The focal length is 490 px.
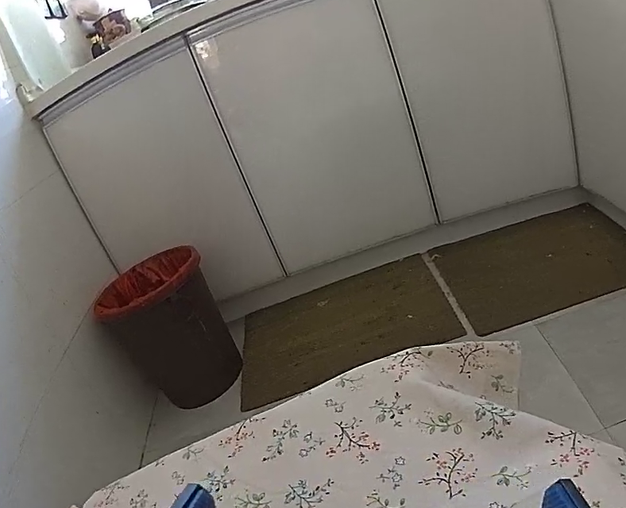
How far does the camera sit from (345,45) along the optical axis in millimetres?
1012

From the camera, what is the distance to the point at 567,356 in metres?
0.785

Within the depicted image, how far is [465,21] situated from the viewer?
987mm

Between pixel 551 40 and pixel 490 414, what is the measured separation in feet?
3.198

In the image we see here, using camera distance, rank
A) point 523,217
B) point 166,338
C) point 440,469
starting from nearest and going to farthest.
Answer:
point 440,469, point 166,338, point 523,217

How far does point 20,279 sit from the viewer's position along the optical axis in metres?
0.815

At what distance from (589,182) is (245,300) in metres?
0.947

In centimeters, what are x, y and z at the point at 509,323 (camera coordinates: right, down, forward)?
(39.3, 13.1, 92.2)

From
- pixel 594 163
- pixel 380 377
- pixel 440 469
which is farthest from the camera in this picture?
pixel 594 163

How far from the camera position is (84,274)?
1.047 m

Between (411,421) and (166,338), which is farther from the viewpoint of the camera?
(166,338)

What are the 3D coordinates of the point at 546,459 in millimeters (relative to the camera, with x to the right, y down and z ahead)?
(202, 174, 363)

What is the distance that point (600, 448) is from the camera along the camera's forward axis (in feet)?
1.169

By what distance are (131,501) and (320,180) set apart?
825 millimetres

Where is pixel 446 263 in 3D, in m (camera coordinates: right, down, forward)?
(0.329, 0.020, 1.191)

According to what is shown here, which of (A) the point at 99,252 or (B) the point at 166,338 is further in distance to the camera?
(A) the point at 99,252

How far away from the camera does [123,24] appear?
1.439 metres

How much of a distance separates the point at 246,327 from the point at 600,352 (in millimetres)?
857

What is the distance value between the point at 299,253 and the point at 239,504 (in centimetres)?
82.7

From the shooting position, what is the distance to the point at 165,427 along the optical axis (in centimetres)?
103.9

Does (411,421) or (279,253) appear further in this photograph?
(279,253)

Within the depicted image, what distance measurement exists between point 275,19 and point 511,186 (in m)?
0.702

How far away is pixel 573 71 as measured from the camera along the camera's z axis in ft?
3.235
